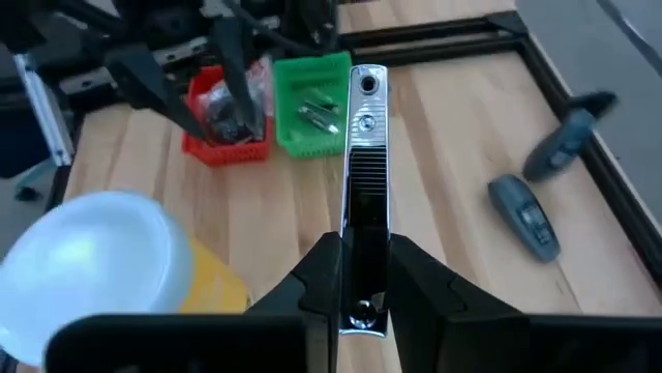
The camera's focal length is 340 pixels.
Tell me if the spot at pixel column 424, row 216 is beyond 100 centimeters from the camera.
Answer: No.
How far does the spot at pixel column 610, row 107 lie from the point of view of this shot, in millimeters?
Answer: Roughly 490 millimeters.
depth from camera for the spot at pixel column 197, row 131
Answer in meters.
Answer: The spot at pixel column 197, row 131 sits about 0.237 meters away.
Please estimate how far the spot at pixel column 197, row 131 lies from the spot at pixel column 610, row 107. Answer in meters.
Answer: roughly 0.572 meters
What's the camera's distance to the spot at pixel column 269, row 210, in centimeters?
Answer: 44.7 centimeters, roughly.
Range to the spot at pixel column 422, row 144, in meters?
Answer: Somewhere near 0.487 meters.
